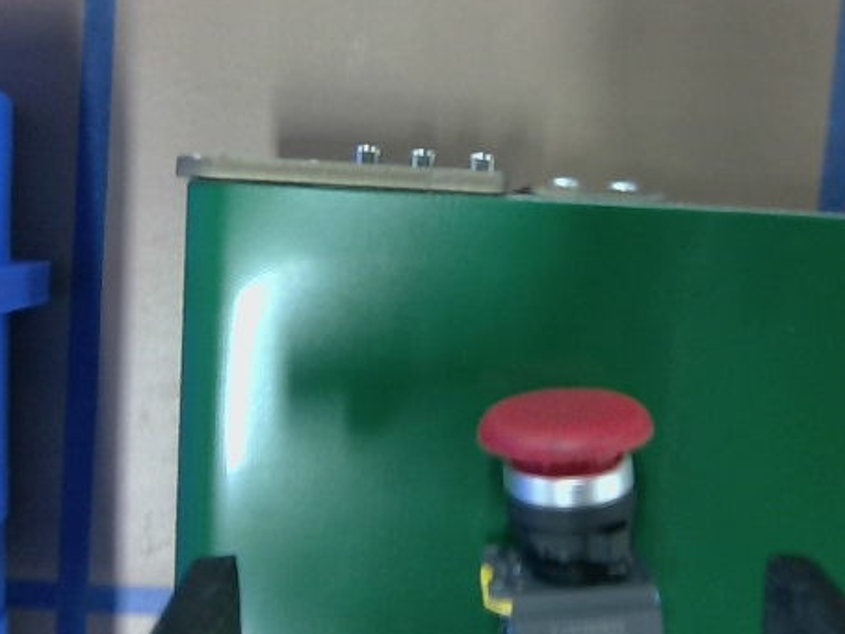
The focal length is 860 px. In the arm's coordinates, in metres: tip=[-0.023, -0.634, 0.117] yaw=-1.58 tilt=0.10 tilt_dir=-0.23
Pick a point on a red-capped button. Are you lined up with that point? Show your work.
Red-capped button: at (559, 432)
Spot straight below the gripper: (489, 488)
Offset right in the image ≈ 0.017 m
Offset up in the image ≈ 0.015 m
Image right, in the arm's axes = (cos(yaw), sin(yaw)) = (cos(-1.58), sin(-1.58)) = (-0.009, -1.000)
Image up, in the arm's axes = (-sin(yaw), cos(yaw)) = (1.000, -0.009)
Move = offset right × image right + offset up × image up = 0.017 × (-0.009, -1.000) + 0.015 × (1.000, -0.009) = (0.015, -0.017) m
New position = tip + move = (-0.023, -0.634) + (0.015, -0.017) = (-0.008, -0.651) m
Distance to move = √(0.015² + (-0.017)²) = 0.023 m
Lined up (within 0.02 m)? 0.023 ≥ 0.02, so no
